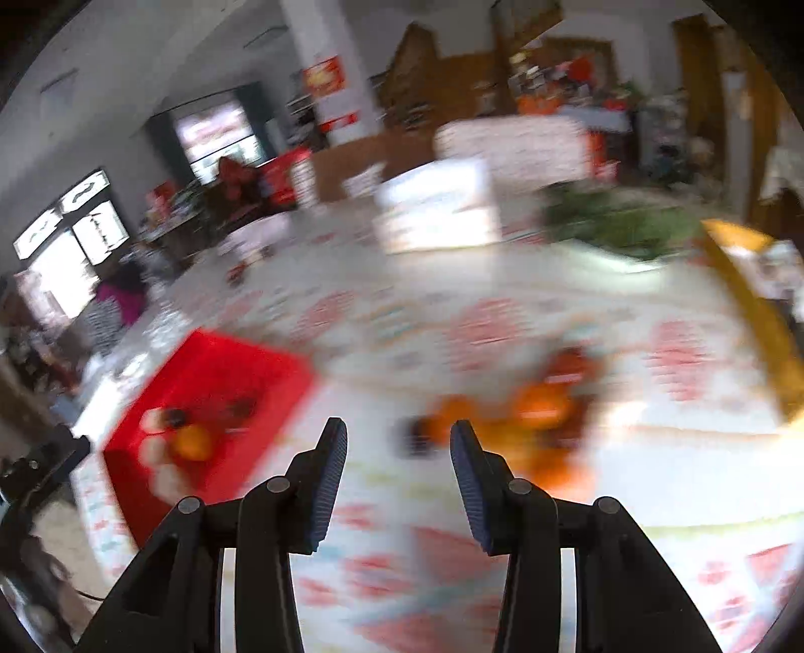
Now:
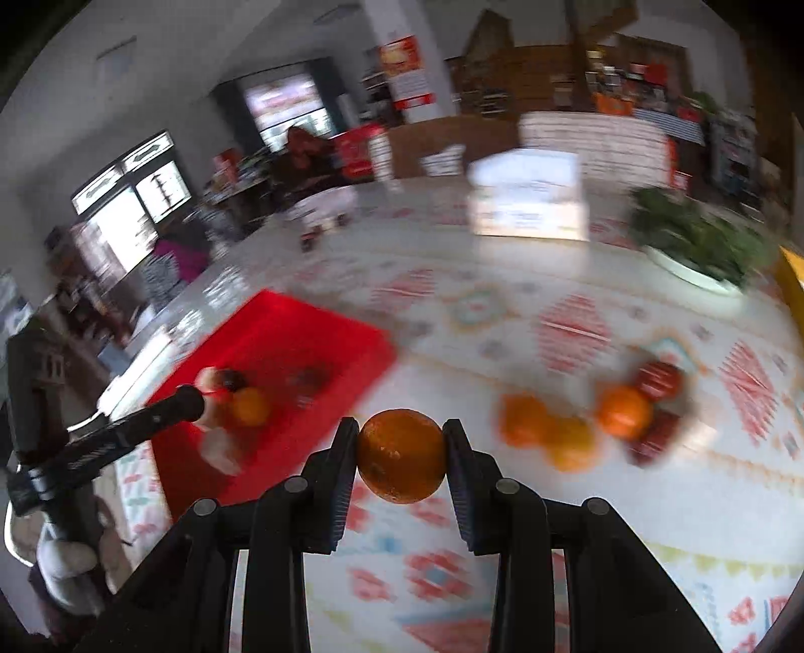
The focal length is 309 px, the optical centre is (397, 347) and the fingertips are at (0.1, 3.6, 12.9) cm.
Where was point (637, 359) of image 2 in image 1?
[553, 349]
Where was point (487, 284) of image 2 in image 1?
[400, 299]
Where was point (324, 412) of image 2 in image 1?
[255, 440]
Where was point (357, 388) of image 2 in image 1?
[283, 414]
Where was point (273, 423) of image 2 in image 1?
[214, 456]
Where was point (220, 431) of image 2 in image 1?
[172, 468]
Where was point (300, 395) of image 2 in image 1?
[235, 427]
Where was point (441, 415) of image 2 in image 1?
[361, 429]
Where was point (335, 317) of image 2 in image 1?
[261, 349]
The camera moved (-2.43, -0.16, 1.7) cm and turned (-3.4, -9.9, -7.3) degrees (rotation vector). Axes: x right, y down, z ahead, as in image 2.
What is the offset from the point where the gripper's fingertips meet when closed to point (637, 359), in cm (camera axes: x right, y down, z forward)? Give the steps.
In image 1: (553, 349)
Lens distortion: too large to triangulate
Estimated depth ≈ 18.5 cm
Right of the camera ≈ 18.6 cm
Down from the camera ≈ 1.0 cm
From the fingertips = (right, down, depth) - fingertips = (18.6, 1.0, 18.5) - (0.1, 3.6, 12.9) = (18.5, -2.6, 5.6) cm
Would the fingertips close on that exact spot? no
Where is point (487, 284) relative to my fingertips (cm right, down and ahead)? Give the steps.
In image 1: (400, 299)
Lens distortion: too large to triangulate
Estimated depth ≈ 30.3 cm
Right of the camera ≈ 9.3 cm
Down from the camera ≈ -6.5 cm
From the fingertips = (right, down, depth) - fingertips = (9.3, -6.5, 30.3) - (0.1, 3.6, 12.9) = (9.2, -10.1, 17.4) cm
Would the fingertips close on that exact spot? no
